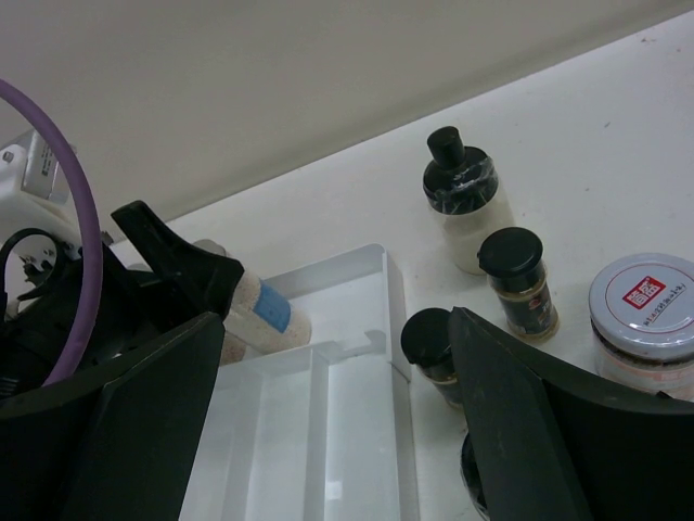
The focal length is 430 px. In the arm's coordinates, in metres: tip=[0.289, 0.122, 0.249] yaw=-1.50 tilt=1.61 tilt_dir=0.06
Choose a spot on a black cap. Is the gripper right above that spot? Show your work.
Black cap: at (445, 143)
Spot straight below the gripper: (495, 482)
Offset right in the image ≈ 0.044 m (as if seen from straight overhead; perspective puts the point's pixel left of the landing spot)
Offset up in the image ≈ 0.190 m
Image right, in the arm's axes = (cos(yaw), sin(yaw)) = (cos(-1.50), sin(-1.50)) = (0.071, -0.997)
Image up, in the arm's axes = (-sin(yaw), cos(yaw)) = (0.997, 0.071)
Move = offset right × image right + offset up × image up = 0.044 × (0.071, -0.997) + 0.190 × (0.997, 0.071) = (0.193, -0.030) m
Goal = tip + move = (0.289, 0.122) + (0.193, -0.030) = (0.482, 0.092) m
Distance to move = √(0.193² + (-0.030)²) = 0.195 m
Lined up (within 0.02 m)? 0.195 ≥ 0.02, so no
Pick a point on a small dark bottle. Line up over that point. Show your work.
Small dark bottle: at (512, 263)
Spot straight below the gripper: (495, 482)
Offset right in the image ≈ 0.059 m
Offset up in the image ≈ 0.098 m
Image right, in the arm's axes = (cos(yaw), sin(yaw)) = (cos(-1.50), sin(-1.50)) = (0.071, -0.997)
Image up, in the arm's axes = (-sin(yaw), cos(yaw)) = (0.997, 0.071)
Move = offset right × image right + offset up × image up = 0.059 × (0.071, -0.997) + 0.098 × (0.997, 0.071) = (0.102, -0.052) m
Goal = tip + move = (0.289, 0.122) + (0.102, -0.052) = (0.391, 0.070) m
Distance to move = √(0.102² + (-0.052)²) = 0.114 m
Lined up already (within 0.02 m)? 0.114 ≥ 0.02, so no
